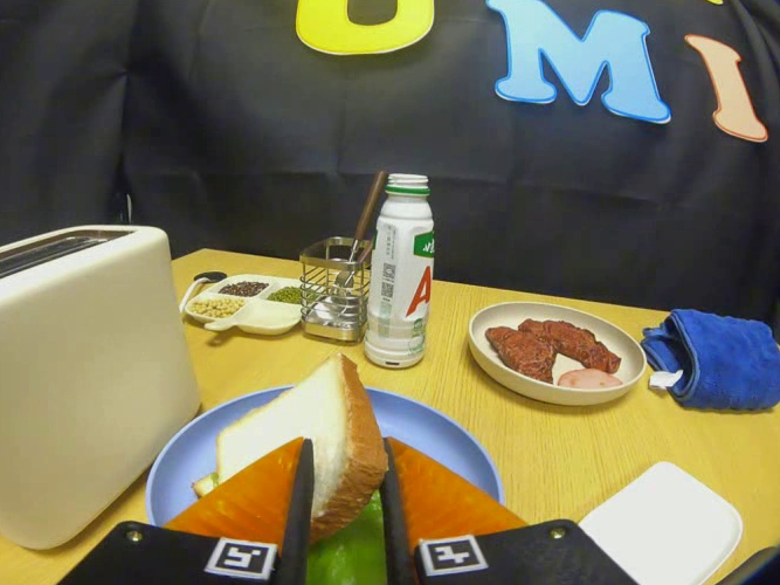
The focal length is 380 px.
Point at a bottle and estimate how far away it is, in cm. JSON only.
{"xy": [404, 272], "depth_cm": 33.3}
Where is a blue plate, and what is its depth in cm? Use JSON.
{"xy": [443, 435], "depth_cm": 23.7}
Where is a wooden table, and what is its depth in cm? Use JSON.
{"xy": [585, 453], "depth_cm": 22.7}
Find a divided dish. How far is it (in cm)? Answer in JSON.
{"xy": [246, 304], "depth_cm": 45.6}
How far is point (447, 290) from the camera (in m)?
0.599
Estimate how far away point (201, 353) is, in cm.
36.7
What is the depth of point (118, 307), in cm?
17.4
